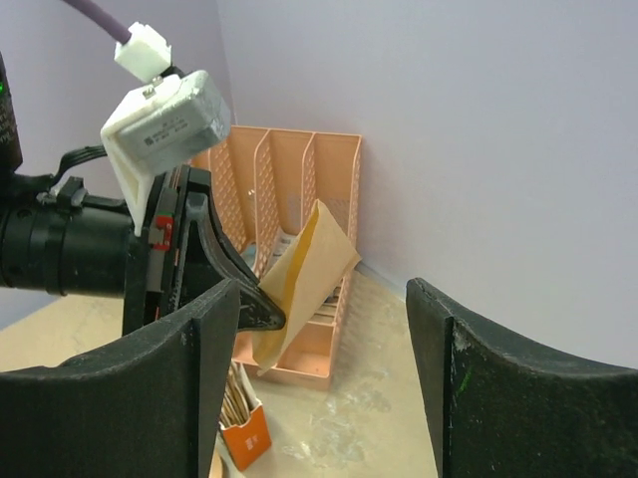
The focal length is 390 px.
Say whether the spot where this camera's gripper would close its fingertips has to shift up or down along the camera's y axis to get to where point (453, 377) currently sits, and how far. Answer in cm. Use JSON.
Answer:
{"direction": "down", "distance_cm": 1.7}

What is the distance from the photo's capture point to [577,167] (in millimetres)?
453

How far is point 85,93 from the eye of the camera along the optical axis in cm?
67.1

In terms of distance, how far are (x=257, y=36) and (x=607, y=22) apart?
0.57 metres

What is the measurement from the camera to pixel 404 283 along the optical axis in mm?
772

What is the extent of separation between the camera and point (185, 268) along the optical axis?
0.22 meters

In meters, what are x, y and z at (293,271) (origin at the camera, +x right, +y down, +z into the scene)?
(-0.020, 0.017, 0.243)

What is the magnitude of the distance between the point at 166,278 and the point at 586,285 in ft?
1.73

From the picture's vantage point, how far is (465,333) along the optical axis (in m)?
0.09

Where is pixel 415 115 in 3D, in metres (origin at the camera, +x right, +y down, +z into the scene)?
(0.132, -0.191, 0.576)

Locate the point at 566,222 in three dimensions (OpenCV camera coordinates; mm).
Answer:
(306, -27, 492)

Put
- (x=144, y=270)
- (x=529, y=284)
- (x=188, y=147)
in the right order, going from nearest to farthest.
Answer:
(x=188, y=147)
(x=144, y=270)
(x=529, y=284)

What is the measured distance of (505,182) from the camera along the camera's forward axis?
0.53 meters

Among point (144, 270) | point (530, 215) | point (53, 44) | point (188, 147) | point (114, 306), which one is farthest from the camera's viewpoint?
point (114, 306)

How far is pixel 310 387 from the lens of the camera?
61.7 centimetres

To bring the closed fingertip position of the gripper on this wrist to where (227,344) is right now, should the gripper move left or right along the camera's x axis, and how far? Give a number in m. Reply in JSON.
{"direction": "left", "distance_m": 0.032}

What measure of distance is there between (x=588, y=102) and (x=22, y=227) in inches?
20.03

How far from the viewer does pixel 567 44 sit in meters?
0.41

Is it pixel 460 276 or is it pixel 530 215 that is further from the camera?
pixel 460 276

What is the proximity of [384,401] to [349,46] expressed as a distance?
55.2 cm

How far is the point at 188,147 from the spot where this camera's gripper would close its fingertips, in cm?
8.3

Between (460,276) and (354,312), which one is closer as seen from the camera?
(460,276)

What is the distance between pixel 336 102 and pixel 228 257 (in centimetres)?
50.1

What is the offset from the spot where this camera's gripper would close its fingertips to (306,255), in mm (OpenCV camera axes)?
(-10, -9, 85)

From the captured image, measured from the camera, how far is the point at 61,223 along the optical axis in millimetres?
195

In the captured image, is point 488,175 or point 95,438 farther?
point 488,175

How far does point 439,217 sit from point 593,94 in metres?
0.27
